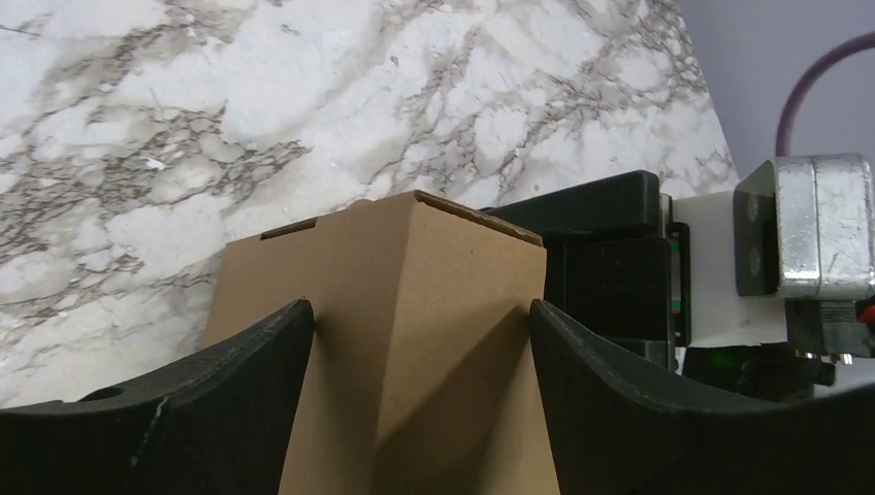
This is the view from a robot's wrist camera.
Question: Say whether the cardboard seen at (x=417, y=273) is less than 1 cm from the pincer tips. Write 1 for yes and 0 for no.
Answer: 0

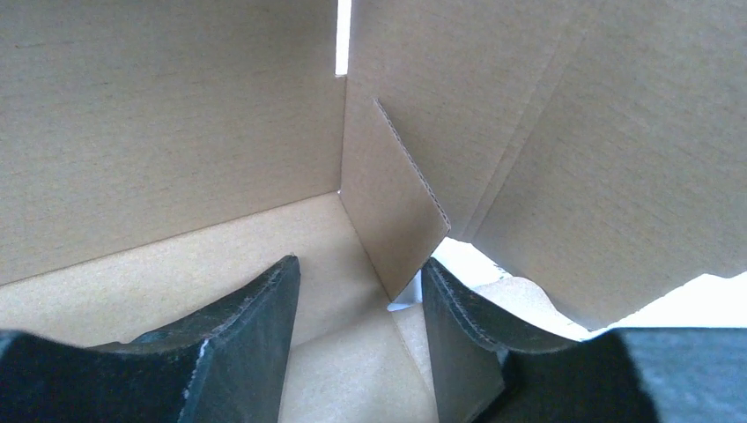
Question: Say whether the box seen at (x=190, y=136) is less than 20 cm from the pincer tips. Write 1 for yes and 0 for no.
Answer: 1

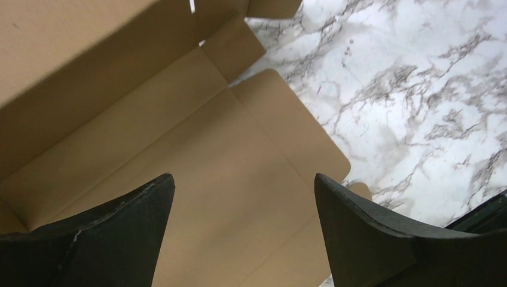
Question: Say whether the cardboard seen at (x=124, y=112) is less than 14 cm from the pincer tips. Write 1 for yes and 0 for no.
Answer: 0

